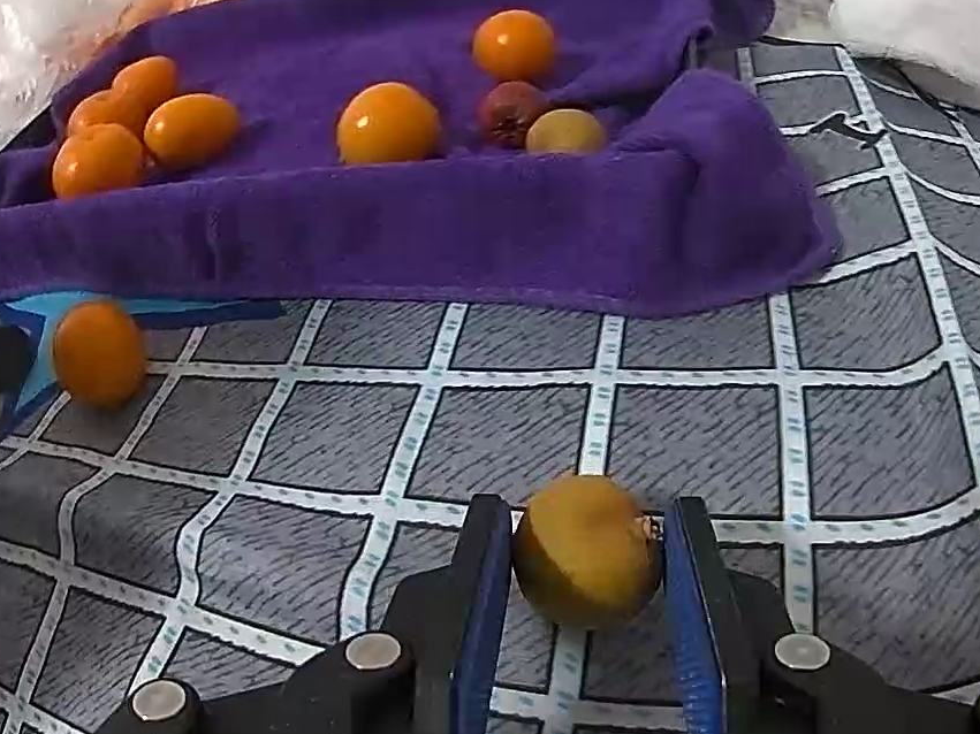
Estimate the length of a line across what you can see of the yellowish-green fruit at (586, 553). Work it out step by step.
Real span ~ 2.7 cm
Edges: (586, 475), (586, 627)
Span in pixels = 627 - 475 = 152 px
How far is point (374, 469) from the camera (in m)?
0.154
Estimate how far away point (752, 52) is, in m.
0.283
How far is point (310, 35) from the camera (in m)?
0.340
